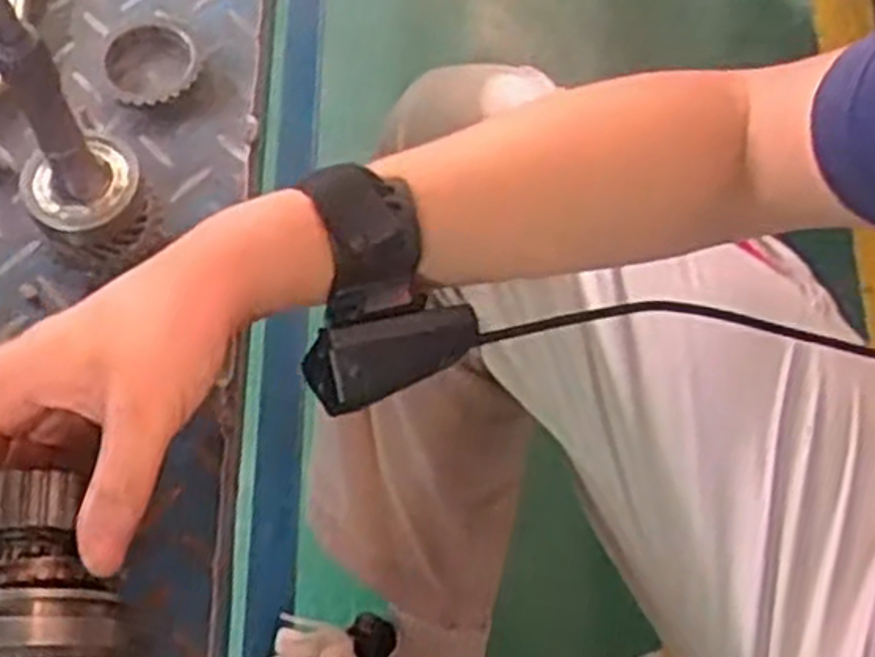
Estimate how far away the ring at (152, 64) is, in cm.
52.5
